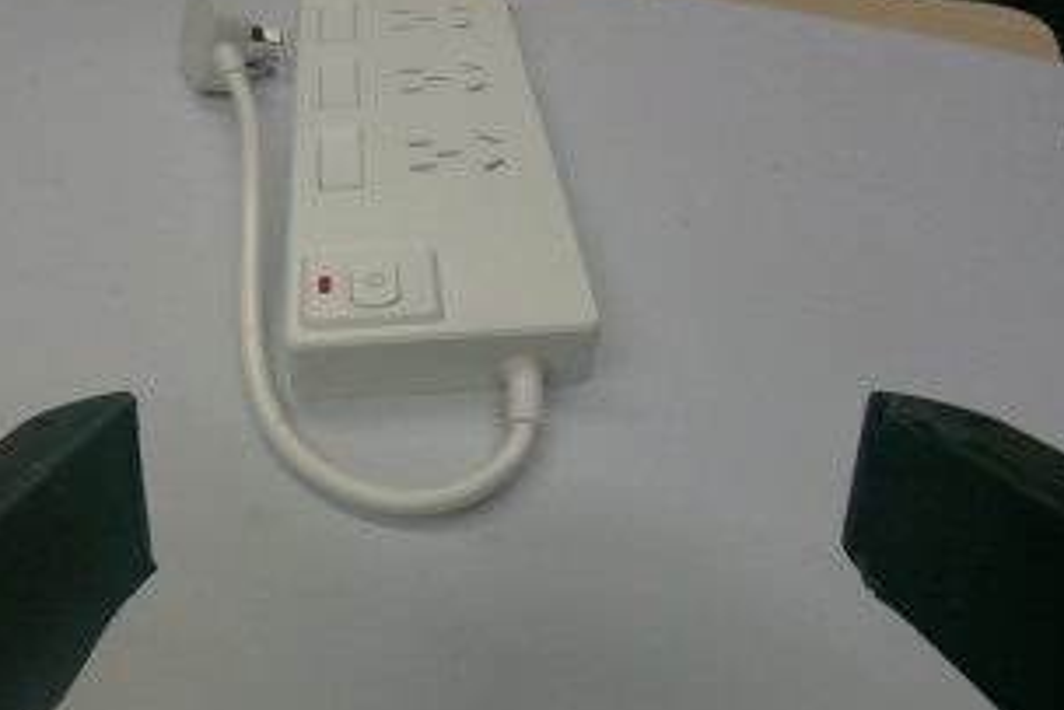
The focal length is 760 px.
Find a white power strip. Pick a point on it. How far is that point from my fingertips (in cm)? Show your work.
Where the fingertips would meet: pixel (482, 417), depth ≈ 11.2 cm
White power strip: pixel (435, 180), depth ≈ 24.1 cm
Forward = object depth − fingertip depth = 24.1 − 11.2 = 12.9 cm
Right of the fingertips ≈ -0.5 cm
Down from the fingertips ≈ -6.8 cm
Total distance = √(forward² + right² + down²) = √(12.9² + (-0.5)² + (-6.8)²) = 14.6 cm
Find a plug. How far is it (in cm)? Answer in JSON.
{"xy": [215, 26], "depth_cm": 29.0}
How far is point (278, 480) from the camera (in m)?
0.203
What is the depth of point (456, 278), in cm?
21.4
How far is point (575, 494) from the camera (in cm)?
20.0
